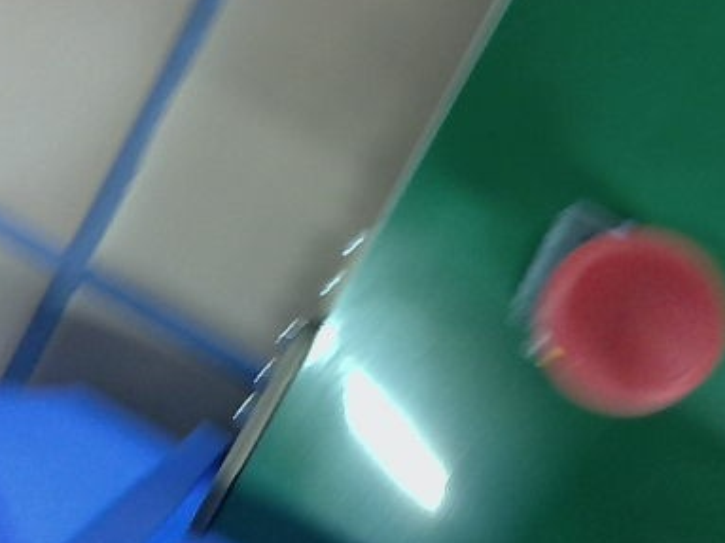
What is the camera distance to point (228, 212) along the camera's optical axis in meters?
0.34

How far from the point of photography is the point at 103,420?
0.32 m

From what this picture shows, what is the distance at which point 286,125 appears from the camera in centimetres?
33.2

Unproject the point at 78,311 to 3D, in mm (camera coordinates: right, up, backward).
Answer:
(-111, -15, -357)

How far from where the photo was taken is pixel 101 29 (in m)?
0.34

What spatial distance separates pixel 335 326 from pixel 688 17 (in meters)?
0.14

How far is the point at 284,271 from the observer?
0.34 metres

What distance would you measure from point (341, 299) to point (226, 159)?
0.316 ft

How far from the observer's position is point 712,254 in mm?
246

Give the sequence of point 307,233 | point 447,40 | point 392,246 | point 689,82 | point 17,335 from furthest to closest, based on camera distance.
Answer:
point 17,335 > point 307,233 > point 447,40 > point 392,246 > point 689,82

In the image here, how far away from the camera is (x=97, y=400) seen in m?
0.36

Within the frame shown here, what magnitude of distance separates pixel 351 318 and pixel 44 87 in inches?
6.33

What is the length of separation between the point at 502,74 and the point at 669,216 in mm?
63

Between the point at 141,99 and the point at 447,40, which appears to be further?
the point at 141,99

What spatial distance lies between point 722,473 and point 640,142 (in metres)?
0.10

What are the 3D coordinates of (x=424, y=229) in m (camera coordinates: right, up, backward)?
(0.019, 0.012, -0.261)

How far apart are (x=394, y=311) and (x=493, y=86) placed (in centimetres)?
7.2

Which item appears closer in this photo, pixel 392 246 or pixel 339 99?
pixel 392 246

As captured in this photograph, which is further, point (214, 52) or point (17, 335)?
point (17, 335)

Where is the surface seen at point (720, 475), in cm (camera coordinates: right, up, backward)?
(10.6, -6.1, -25.7)

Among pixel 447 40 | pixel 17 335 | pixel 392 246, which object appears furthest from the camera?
pixel 17 335

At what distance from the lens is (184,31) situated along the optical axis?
1.089 feet

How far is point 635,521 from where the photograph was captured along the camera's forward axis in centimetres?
26.5
